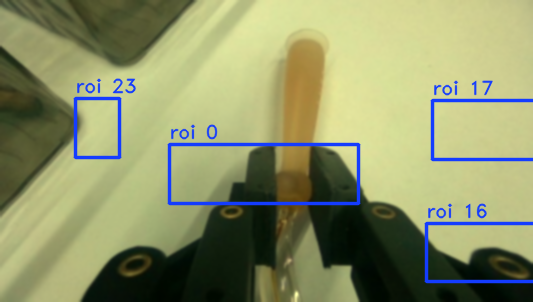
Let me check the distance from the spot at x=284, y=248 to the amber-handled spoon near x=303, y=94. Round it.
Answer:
2 inches
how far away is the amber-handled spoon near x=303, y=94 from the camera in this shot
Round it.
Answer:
4 inches
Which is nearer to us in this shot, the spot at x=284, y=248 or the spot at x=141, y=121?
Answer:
the spot at x=284, y=248
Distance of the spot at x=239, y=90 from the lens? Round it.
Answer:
5 inches
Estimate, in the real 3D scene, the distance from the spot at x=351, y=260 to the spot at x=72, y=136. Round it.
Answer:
5 inches
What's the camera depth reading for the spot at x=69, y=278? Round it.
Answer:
4 inches
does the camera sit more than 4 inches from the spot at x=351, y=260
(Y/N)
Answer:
N
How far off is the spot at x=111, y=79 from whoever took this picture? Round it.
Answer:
5 inches
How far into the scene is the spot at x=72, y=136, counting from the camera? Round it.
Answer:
5 inches
